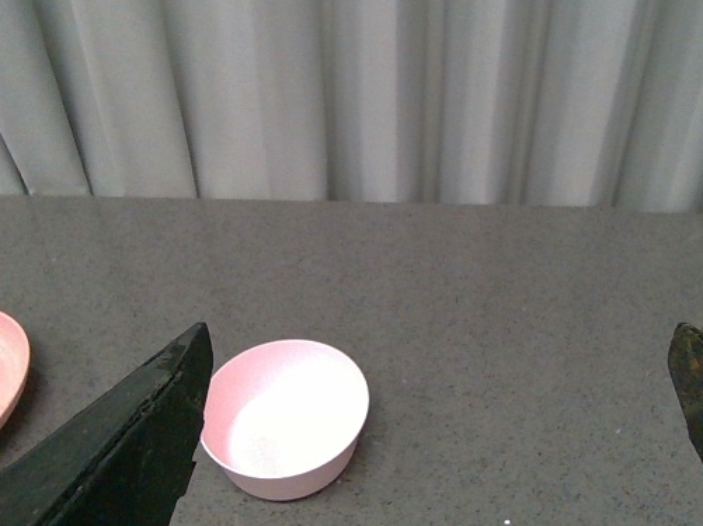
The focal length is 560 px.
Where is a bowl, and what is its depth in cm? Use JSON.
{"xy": [288, 401], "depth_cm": 44.7}
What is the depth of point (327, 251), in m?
0.637
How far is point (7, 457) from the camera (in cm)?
40.5
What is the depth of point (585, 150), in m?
0.704
